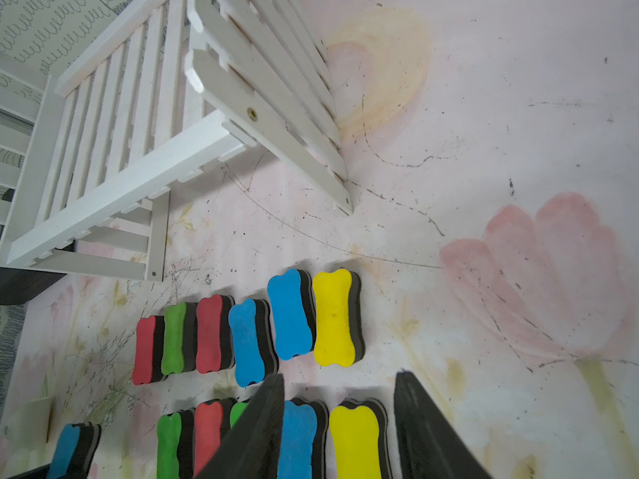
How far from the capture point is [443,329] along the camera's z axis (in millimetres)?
196

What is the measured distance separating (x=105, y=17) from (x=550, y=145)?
0.72m

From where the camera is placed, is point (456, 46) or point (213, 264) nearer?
point (456, 46)

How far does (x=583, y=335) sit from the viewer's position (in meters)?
0.15

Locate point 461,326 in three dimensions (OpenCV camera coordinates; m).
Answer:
(0.104, 0.059, 0.190)

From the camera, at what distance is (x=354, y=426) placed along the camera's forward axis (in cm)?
19.8

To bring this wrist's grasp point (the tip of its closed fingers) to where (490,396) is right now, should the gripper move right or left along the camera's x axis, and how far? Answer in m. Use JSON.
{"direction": "right", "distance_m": 0.107}

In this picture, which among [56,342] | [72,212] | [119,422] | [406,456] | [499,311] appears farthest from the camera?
[56,342]

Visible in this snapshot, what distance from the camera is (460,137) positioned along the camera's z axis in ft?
0.72

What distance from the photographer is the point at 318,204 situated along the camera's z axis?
27.8cm

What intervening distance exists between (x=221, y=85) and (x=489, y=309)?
8.18 inches

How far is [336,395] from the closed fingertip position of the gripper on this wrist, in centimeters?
15.2

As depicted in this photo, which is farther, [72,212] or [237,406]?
[237,406]

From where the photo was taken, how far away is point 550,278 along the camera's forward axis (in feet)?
0.56

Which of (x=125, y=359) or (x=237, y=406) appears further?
(x=125, y=359)

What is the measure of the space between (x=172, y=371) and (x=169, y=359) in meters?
0.01

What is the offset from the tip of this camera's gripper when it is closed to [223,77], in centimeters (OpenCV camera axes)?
(-5.1, -12.0, 3.1)

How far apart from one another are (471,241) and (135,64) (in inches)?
12.74

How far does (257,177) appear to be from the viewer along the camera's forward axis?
334 mm

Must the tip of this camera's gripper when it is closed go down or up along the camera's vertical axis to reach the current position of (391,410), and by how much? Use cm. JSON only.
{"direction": "down", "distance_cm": 7.3}

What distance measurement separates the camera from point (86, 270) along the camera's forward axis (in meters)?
0.32

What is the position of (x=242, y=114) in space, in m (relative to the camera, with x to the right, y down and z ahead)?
(-0.037, -0.057, 0.132)

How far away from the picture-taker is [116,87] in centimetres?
26.3

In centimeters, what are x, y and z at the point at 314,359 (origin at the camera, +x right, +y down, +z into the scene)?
(-0.4, 10.1, 24.6)

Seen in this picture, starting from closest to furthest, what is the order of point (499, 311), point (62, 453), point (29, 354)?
1. point (499, 311)
2. point (62, 453)
3. point (29, 354)

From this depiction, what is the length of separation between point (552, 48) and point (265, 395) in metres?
0.29

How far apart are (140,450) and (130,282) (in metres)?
0.21
